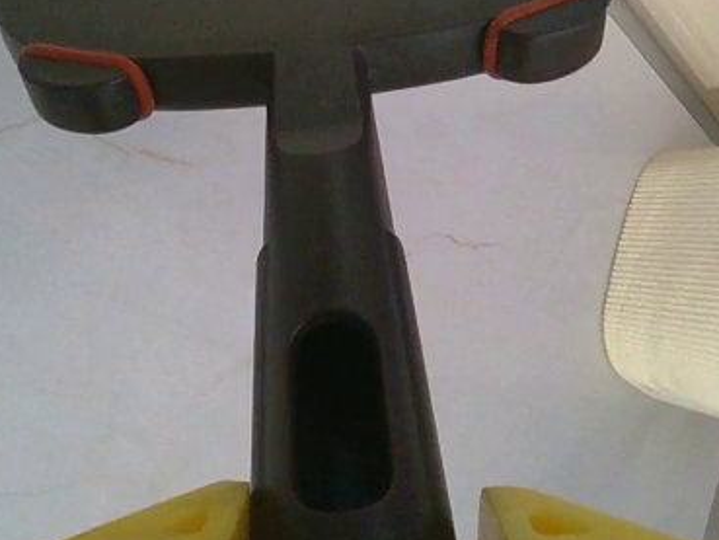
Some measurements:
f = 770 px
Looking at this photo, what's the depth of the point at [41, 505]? 34.6 cm.
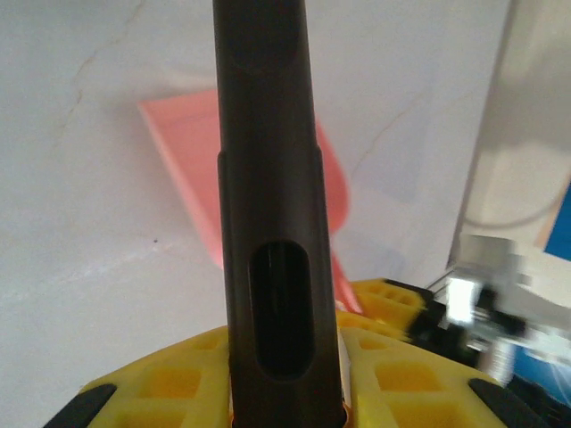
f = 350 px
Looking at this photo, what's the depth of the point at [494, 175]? 61.2 cm.
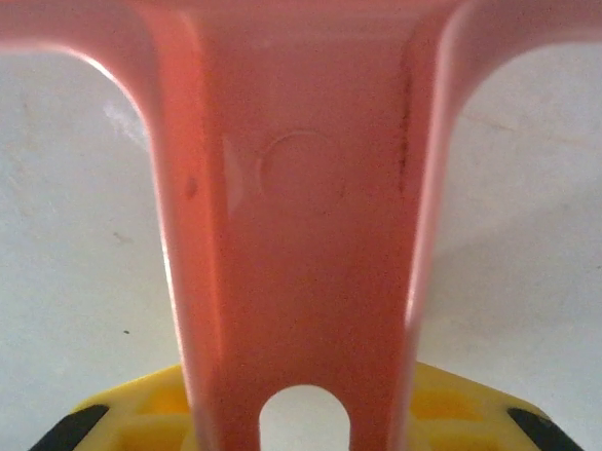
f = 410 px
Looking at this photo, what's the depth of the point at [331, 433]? 11.2 cm.
